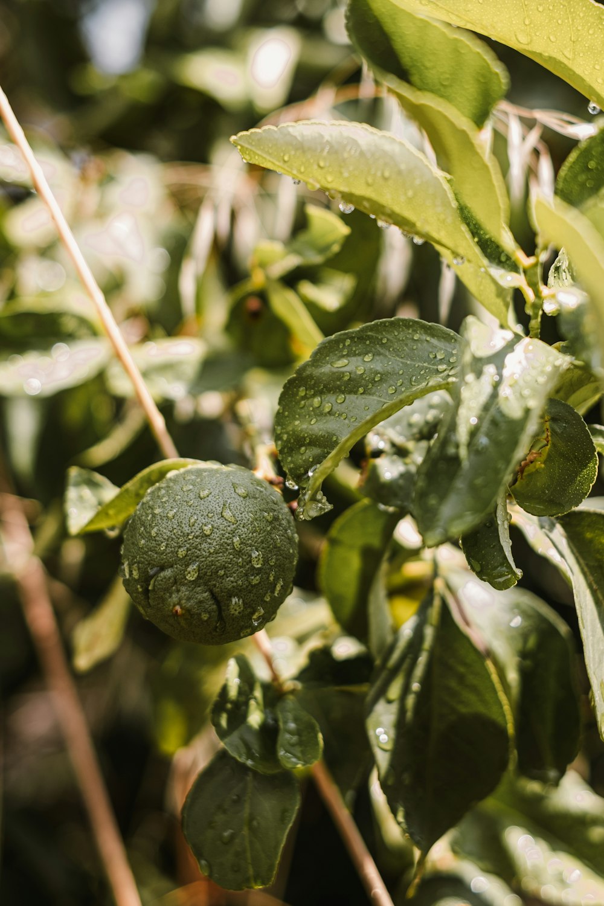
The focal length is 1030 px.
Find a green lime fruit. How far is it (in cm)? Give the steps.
Position in the image: (210, 554)
Edges: (172, 635), (248, 470)
Span in pixels = sqrt((248 - 172)**2 + (635 - 470)**2) = 182 px
True span ~ 5.0 cm
Depth = focal length * true span / span in pixels = 1030 * 5.0 / 182 = 28.3 cm
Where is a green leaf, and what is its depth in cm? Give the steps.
Position in the image: (379, 186)
Edges: (240, 132), (506, 293)
Span in pixels = sqrt((506 - 240)**2 + (293 - 132)**2) = 311 px
True span ~ 7.7 cm
Depth = focal length * true span / span in pixels = 1030 * 7.7 / 311 = 25.5 cm
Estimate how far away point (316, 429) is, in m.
0.272
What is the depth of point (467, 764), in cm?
32.3
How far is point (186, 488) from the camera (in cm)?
28.5
